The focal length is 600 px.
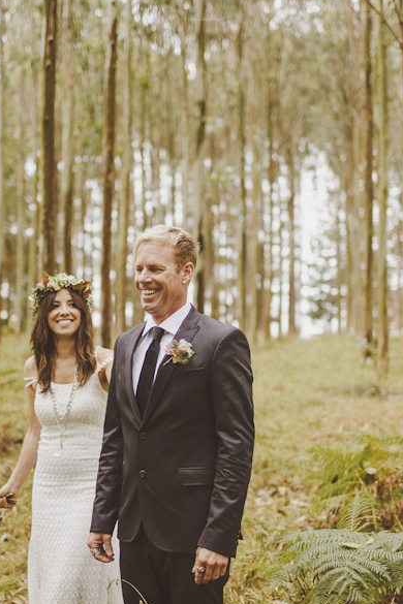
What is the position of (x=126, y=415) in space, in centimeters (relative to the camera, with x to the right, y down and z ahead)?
(-34, 52, 269)

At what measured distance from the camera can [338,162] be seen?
1119 inches

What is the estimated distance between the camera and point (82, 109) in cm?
1932

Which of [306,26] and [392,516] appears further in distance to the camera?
[306,26]

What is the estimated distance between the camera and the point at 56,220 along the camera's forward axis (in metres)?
7.63

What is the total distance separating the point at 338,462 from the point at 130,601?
2.95m

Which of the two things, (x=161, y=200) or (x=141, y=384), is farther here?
(x=161, y=200)

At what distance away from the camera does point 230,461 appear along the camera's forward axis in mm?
2406

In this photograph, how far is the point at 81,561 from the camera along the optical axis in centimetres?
329

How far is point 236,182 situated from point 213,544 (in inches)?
608

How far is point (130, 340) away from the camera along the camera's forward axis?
2.82m

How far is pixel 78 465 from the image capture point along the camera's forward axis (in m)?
3.50

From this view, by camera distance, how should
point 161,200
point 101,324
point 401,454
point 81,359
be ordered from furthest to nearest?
point 161,200 > point 101,324 > point 401,454 > point 81,359

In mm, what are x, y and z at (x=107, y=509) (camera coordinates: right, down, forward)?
(-439, 974, 2766)

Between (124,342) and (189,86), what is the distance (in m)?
18.2

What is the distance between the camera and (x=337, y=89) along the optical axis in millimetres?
22367

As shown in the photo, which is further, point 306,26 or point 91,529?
point 306,26

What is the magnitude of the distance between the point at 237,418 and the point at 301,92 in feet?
75.3

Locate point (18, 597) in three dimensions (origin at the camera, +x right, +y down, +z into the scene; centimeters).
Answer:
(-134, 216, 427)

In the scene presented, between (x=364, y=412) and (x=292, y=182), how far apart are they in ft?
59.0

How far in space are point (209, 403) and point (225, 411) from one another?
101 millimetres

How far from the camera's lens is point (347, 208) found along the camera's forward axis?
25.7 meters

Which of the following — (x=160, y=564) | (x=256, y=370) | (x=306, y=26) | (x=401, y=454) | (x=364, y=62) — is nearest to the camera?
(x=160, y=564)
